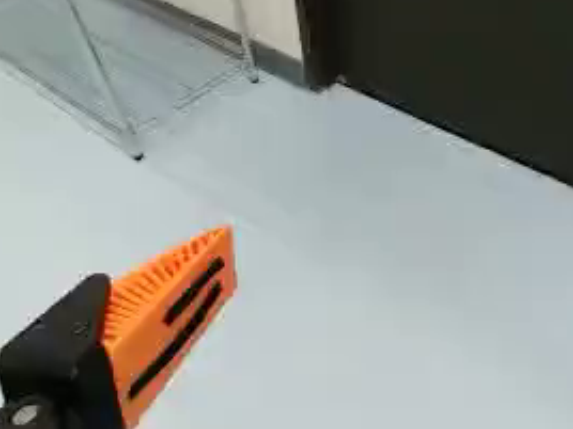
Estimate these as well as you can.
depth from camera for the point at 97,18
1.948 meters, roughly.
How far do you reckon the point at 469,201 is from the point at 97,18?
I'd say 1.522 meters.
How much is the distance from the point at 52,400 to the point at 381,427?
Around 0.865 meters, point to point.
Please compute the straight-line distance between the point at 189,105 and the point at 281,293.
Around 0.708 meters, point to point.
Which sits closer to the camera, the point at 347,210 or the point at 189,105, in this frame?
Looks like the point at 347,210.
Say whether the point at 381,427 is located less than 0.4 meters from the camera that shot this. Answer yes or no.
No
Is the point at 52,400 further away from the camera than the point at 469,201? Answer yes or no.
No
